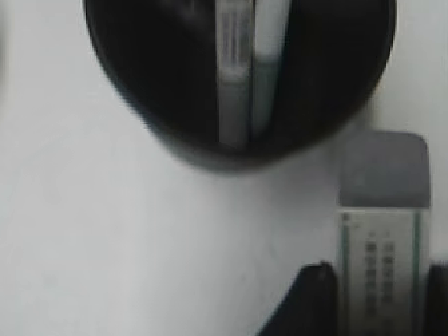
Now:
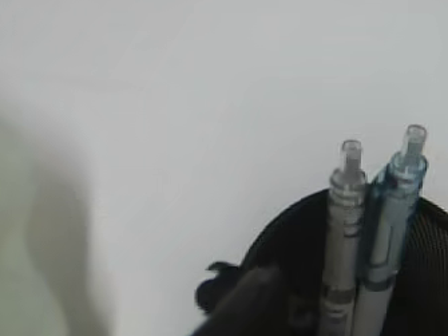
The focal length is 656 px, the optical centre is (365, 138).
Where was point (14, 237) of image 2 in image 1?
out of view
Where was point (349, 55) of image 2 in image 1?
out of view
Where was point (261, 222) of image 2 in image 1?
out of view
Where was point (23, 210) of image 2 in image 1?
out of view
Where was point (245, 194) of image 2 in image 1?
out of view
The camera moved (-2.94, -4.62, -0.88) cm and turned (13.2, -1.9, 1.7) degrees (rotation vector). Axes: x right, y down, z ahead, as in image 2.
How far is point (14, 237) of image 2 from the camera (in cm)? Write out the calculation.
In image 1: out of view, so can't triangulate
Depth ≈ 24.2 cm
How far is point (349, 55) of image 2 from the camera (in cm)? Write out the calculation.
In image 1: out of view, so can't triangulate
Depth ≈ 33.8 cm
